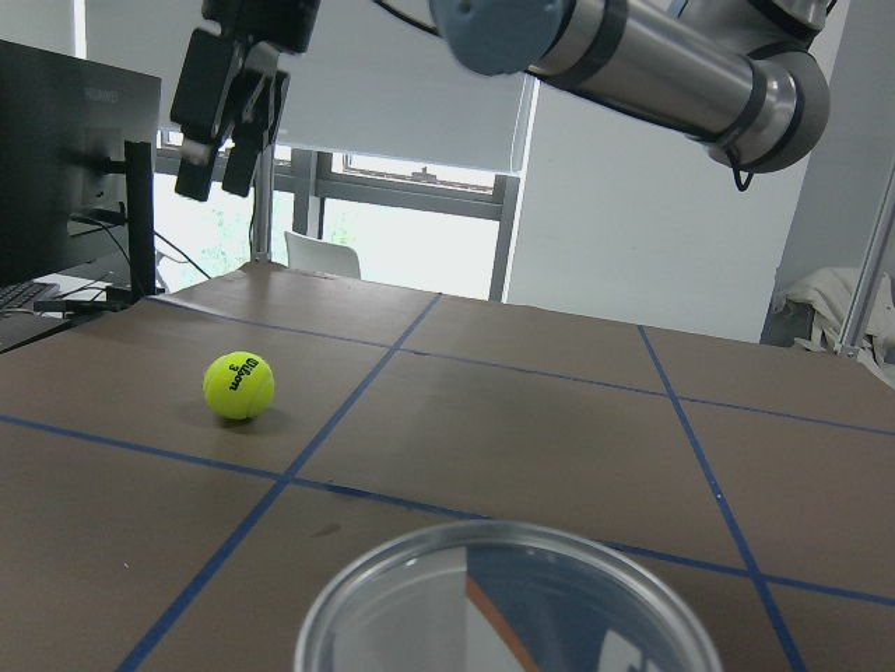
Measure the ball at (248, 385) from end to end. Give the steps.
Physical span ≈ 6.8 cm
Edges: (203, 385), (274, 385)
Span in pixels = 274 - 203 = 71 px
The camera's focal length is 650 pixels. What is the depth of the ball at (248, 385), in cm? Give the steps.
Distance = focal length * physical span / span in pixels = 650 * 6.8 / 71 = 62.3 cm
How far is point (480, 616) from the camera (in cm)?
42.7
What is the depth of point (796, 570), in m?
0.537
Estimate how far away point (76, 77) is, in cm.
94.5
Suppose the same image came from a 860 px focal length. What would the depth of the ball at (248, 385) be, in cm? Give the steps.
Distance = focal length * physical span / span in pixels = 860 * 6.8 / 71 = 82.4 cm
